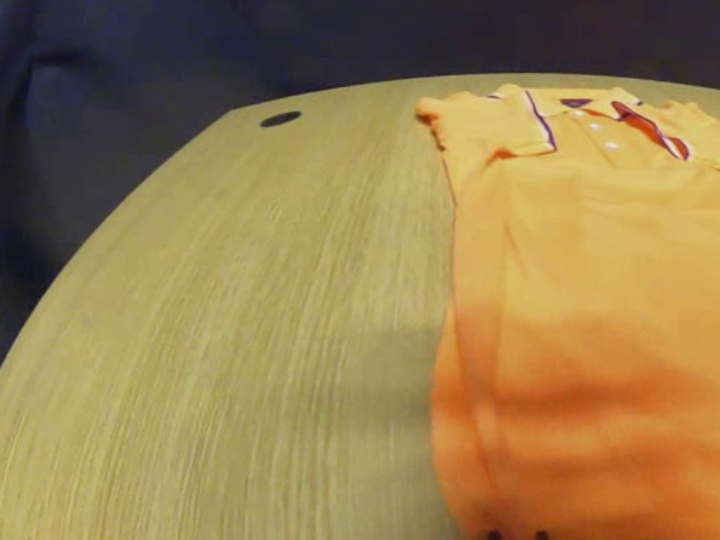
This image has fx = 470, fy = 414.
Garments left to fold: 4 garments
(1) Does the spot at column 490, row 63 lie beyond 40 inches of the camera?
Solution: No.
(2) Tell me whether the orange short-sleeved polo shirt at column 689, row 375 is closer to the camera than the wooden counter at column 217, row 375.
Solution: Yes.
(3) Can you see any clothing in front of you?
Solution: Yes, there is a piece of clothing in view.
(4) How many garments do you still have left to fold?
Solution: I have 4 garments left to fold.
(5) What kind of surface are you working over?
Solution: I am working over a light tabletop with a wood-grain look.
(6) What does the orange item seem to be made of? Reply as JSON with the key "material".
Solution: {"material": "fabric"}
(7) Tell me the distance from the viewpoint to the spot at column 182, row 362. Report lengths in inches. Answer in a sentence.
Solution: The camera is separated from the spot at column 182, row 362 by 9 inches.
